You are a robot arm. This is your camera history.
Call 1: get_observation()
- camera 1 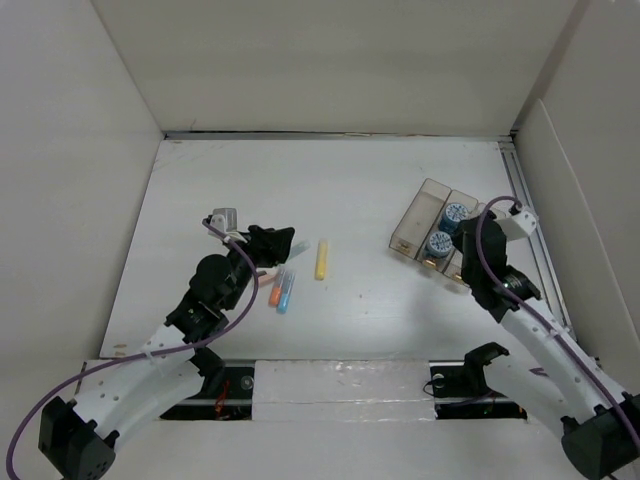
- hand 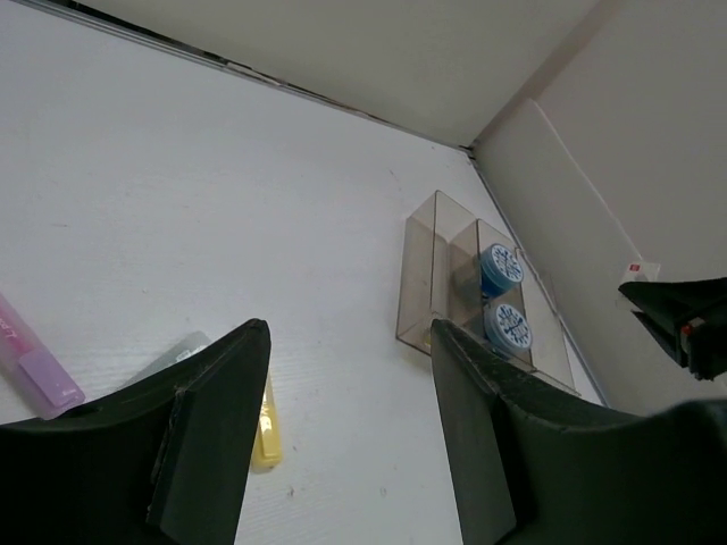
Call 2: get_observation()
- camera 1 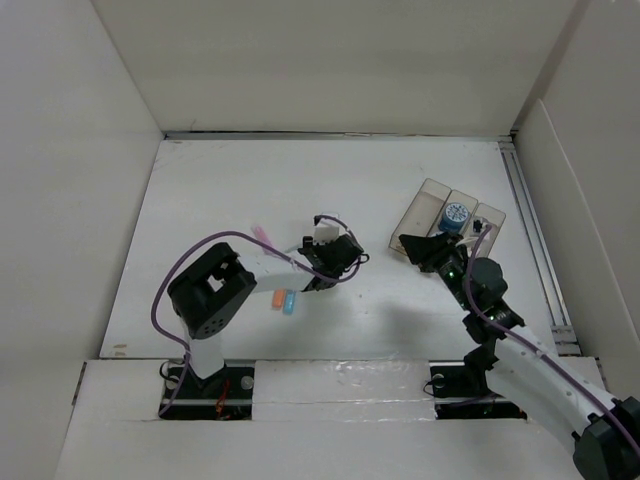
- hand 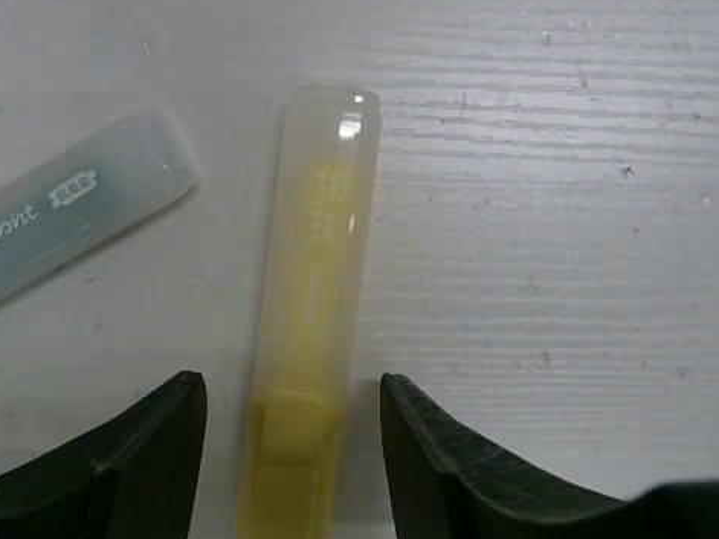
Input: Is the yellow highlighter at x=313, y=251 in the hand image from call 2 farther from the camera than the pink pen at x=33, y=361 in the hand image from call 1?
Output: No
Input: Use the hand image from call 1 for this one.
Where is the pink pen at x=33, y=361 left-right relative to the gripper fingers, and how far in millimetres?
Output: Left by 205 millimetres
